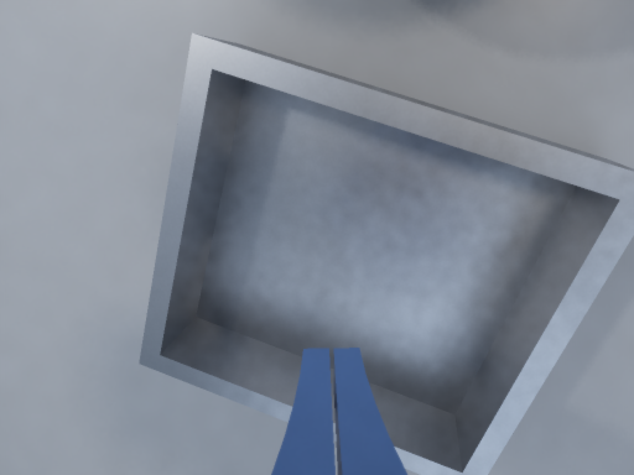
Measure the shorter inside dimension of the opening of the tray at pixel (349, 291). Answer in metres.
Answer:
about 0.101m
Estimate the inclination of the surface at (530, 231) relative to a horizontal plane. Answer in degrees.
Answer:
about 0 degrees
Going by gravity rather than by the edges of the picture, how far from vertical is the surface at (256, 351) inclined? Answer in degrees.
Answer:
about 0 degrees
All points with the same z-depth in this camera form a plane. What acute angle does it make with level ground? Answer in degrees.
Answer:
about 22 degrees
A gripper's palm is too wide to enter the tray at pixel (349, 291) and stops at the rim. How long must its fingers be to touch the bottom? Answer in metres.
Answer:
about 0.028m
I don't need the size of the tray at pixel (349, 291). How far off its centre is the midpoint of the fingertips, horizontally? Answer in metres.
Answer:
about 0.007m
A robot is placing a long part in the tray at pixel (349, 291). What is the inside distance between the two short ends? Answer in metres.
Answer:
about 0.113m
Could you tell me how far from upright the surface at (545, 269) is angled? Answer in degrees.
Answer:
about 0 degrees
